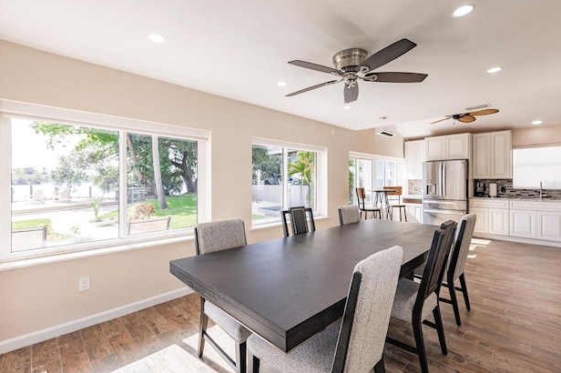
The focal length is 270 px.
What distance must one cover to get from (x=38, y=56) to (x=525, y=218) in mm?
7713

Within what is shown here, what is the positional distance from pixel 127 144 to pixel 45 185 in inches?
30.2

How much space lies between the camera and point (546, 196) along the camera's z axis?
17.7 feet

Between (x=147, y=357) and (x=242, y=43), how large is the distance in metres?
2.49

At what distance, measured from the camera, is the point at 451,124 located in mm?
5821

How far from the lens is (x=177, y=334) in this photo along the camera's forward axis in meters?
2.30

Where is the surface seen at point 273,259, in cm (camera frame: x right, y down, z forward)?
(-4, 49, 178)

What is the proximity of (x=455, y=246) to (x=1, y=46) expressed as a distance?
12.8 ft

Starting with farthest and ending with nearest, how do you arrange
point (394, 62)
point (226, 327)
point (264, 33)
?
point (394, 62)
point (264, 33)
point (226, 327)

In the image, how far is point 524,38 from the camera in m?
1.96

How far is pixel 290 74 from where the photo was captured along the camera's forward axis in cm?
264

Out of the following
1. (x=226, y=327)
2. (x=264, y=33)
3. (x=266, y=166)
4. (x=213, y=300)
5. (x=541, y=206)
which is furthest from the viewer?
(x=541, y=206)

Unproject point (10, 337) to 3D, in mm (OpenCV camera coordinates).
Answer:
(-2096, 1170, 2111)

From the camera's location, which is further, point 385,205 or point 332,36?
point 385,205

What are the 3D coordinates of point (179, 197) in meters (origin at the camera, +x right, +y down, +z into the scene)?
(-1.21, 0.14, 3.22)

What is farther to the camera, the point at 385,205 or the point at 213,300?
the point at 385,205

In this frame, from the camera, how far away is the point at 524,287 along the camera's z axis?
3147 millimetres

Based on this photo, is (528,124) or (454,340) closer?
(454,340)

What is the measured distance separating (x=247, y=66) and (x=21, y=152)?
206 cm

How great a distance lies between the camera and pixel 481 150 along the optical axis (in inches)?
234

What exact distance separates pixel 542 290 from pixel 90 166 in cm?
514

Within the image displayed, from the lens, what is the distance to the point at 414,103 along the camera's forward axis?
3602 mm

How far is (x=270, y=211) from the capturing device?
4.30m
